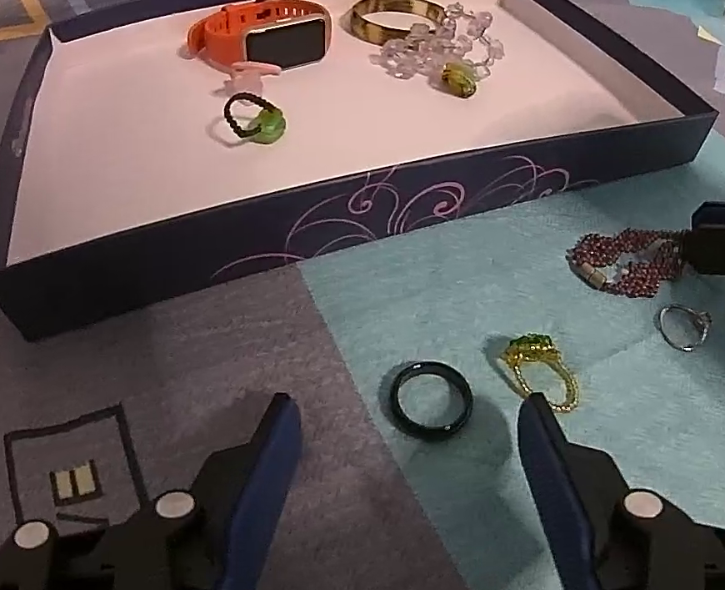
What is the direct line distance between point (97, 113) and point (382, 143) (m)?

0.134 meters

Say how far point (258, 237) is from point (27, 417). (in m)

0.087 meters

Judging from the image, how far is point (478, 201) from point (647, 2) (m)?

0.457 meters

Depth of point (647, 2) minus depth of point (97, 113) (m)?

0.216 meters

What distance separates point (258, 237) from the camera (m)?

0.144 meters

